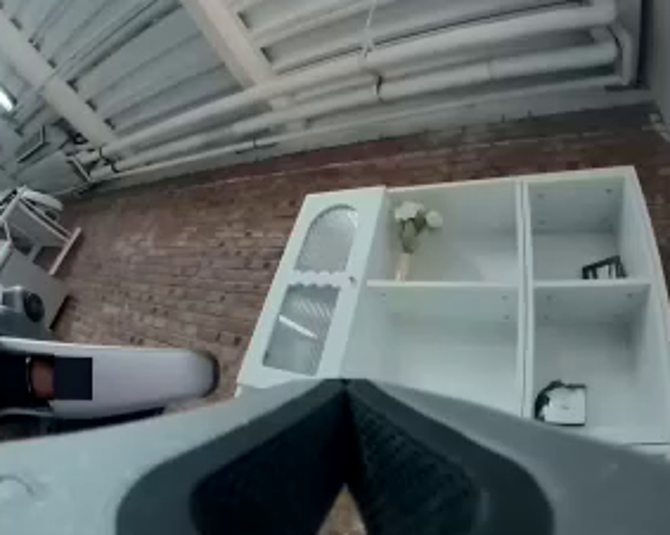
Straight-line distance, the surface at (607, 91) to the brick wall at (185, 245)? -> 2.41 m.
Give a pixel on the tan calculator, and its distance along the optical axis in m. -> I can't tell, because I don't see any tan calculator.
How far away from the viewer does the surface at (401, 91) sit? -> 1.45 m.
Give the pixel coordinates of a white shelf. -> (507, 306)
How long would a straight line from the surface at (436, 100) to the flowers at (413, 226) be? -> 0.83 m.
